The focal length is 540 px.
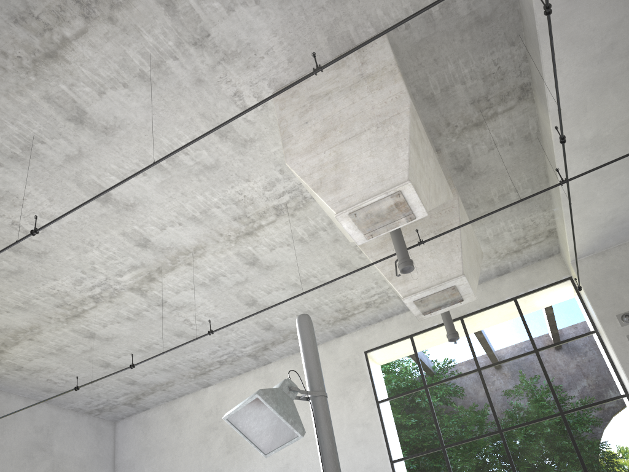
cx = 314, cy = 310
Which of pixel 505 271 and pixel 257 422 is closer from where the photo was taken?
pixel 257 422

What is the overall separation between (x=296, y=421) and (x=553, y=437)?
2742cm

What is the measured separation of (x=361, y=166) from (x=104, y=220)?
5.73 meters

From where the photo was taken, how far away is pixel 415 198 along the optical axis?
22.8ft

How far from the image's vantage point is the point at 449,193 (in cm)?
889

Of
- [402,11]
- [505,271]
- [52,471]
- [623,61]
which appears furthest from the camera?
[52,471]

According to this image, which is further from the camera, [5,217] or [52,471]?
[52,471]

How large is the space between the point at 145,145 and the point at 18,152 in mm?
1983

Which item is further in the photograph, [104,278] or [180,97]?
[104,278]

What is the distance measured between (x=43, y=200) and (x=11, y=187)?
0.55 m

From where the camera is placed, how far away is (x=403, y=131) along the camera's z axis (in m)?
7.04

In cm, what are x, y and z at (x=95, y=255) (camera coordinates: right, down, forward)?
(-457, -116, 1127)

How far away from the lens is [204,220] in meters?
10.9

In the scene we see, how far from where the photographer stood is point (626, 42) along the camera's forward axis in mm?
7962

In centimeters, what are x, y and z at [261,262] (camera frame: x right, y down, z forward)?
(-123, -112, 1249)

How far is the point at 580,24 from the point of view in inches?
298

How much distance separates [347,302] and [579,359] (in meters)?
21.9

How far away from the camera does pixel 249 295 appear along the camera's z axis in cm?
1361

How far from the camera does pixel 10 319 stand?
12751 mm

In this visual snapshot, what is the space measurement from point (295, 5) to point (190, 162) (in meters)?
3.26

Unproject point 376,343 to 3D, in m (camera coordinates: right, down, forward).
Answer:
(1.82, 0.96, 15.87)

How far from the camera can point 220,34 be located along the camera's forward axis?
7591 millimetres

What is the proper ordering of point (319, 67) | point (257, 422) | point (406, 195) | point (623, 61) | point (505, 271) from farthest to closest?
point (505, 271)
point (257, 422)
point (623, 61)
point (406, 195)
point (319, 67)
